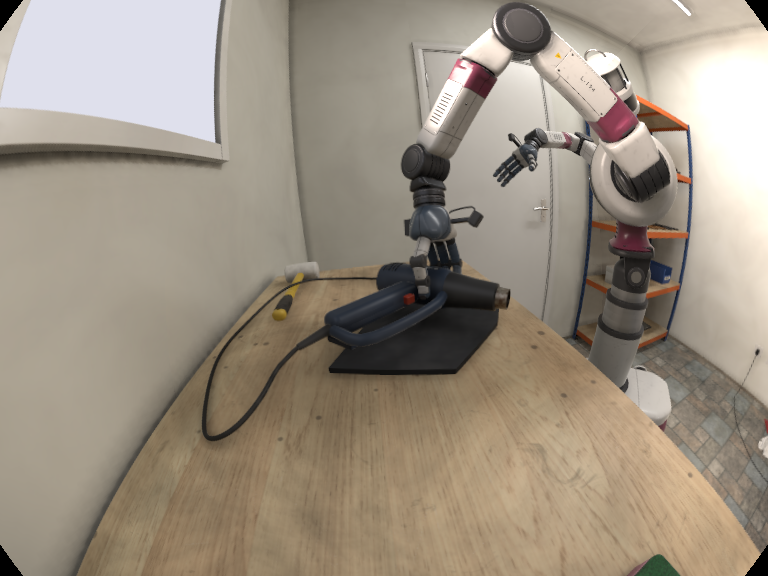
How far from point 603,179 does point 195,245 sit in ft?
2.904

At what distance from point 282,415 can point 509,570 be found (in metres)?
0.302

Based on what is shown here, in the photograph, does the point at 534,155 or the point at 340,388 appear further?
the point at 534,155

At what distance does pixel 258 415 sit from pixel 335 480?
14.7 centimetres

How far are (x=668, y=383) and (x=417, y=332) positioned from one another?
2.066 metres

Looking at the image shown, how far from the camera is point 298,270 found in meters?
0.811

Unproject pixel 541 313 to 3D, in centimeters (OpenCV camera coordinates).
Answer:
(113.7, 18.4, 178.4)

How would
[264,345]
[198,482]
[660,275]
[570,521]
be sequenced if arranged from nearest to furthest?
[570,521] → [198,482] → [264,345] → [660,275]

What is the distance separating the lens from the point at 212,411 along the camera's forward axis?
1.019 ft

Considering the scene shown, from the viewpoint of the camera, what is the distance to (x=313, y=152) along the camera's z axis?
4.380ft

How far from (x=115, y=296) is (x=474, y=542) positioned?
1.575 ft

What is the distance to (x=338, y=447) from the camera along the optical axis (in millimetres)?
264

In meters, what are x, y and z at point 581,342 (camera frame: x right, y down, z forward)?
(1.568, 0.433, 1.795)

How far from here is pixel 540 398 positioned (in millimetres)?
293

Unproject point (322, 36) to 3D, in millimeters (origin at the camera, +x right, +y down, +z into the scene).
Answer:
(-347, -1421, 1091)

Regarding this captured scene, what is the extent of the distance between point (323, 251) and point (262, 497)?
4.606ft

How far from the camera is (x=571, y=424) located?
241 mm

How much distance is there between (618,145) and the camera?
0.309 meters

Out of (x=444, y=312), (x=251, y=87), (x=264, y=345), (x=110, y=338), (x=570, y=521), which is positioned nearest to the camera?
(x=570, y=521)

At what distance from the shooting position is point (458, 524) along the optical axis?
167mm

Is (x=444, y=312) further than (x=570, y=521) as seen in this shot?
Yes

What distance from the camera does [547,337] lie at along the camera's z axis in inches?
16.52
